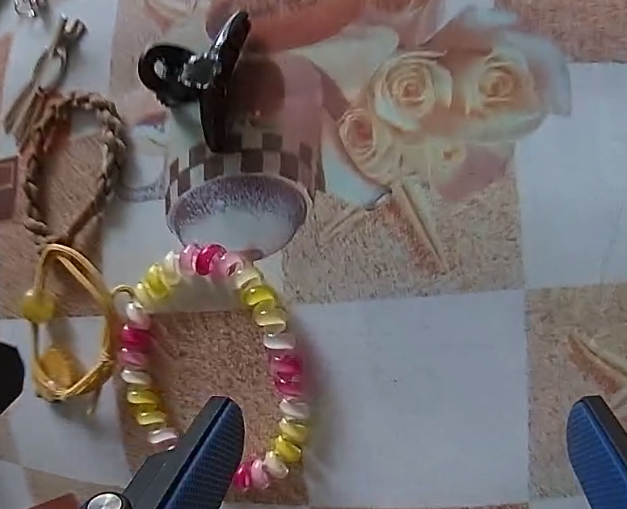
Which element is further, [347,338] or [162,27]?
[162,27]

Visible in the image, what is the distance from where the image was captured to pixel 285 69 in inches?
5.66

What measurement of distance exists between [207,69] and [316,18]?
0.037 meters

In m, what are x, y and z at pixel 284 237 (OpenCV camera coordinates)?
(-0.008, -0.005, 0.142)

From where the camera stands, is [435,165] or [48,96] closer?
[435,165]

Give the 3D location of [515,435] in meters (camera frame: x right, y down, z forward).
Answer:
(0.054, 0.050, 0.123)

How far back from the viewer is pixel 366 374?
0.134 meters

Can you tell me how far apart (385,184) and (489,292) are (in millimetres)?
41

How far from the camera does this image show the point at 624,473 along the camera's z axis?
7.2 centimetres

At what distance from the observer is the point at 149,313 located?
0.496ft

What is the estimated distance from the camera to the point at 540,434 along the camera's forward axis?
0.395 ft

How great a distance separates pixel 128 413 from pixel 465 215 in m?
0.126

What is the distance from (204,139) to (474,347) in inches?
3.97

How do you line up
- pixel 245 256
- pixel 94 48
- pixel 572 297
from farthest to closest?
pixel 94 48
pixel 245 256
pixel 572 297

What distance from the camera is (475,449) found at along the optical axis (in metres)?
0.126

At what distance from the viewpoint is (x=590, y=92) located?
11.9cm

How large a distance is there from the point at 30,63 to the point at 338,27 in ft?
0.447

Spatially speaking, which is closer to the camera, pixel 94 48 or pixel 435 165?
pixel 435 165

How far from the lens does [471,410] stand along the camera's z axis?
0.126 metres

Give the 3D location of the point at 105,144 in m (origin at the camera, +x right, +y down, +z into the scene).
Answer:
(-0.074, -0.038, 0.162)

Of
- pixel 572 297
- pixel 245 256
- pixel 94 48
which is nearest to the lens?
pixel 572 297

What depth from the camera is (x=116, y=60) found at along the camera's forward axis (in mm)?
163

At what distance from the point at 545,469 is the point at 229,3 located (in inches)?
6.89
